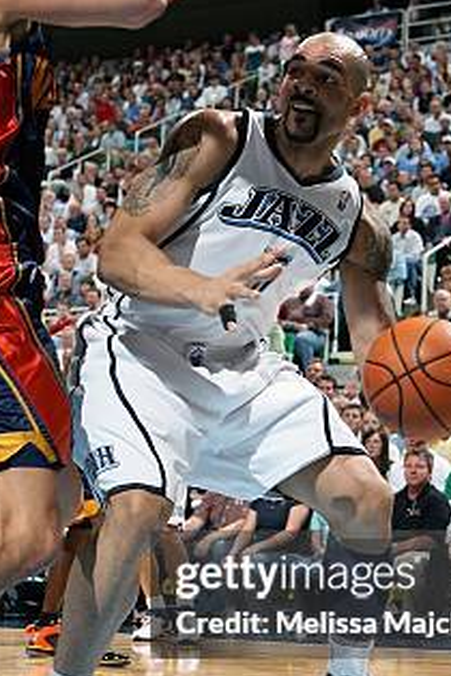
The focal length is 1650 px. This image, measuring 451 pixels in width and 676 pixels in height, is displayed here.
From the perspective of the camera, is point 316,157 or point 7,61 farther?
point 316,157

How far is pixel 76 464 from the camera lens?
4238 mm

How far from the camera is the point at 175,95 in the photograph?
78.2 ft

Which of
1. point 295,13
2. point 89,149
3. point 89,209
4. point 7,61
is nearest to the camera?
point 7,61

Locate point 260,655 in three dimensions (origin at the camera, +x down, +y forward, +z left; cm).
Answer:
(178, 924, -20)

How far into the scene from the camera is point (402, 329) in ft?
15.2

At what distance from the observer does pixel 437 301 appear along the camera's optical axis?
12564 millimetres

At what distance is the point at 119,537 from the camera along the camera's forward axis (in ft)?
13.3

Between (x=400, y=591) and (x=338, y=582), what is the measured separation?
161cm

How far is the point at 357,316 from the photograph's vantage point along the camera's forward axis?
4.71 metres

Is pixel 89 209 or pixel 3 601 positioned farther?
pixel 89 209

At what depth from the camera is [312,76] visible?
4397mm

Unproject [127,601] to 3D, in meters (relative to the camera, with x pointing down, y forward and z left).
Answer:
(0.66, 4.10, 0.24)

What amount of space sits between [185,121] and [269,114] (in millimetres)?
266

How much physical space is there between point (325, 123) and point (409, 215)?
34.1ft

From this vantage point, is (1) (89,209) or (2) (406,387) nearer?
(2) (406,387)

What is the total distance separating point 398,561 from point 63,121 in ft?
53.9

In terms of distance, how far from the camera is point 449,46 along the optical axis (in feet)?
68.0

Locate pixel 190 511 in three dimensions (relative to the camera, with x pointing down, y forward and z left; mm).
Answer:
(1133, 10755, 231)

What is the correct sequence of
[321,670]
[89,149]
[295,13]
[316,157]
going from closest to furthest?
[316,157] → [321,670] → [89,149] → [295,13]

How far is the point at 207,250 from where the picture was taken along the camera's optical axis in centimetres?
443

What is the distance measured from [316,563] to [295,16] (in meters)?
21.8

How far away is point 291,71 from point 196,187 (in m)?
0.42
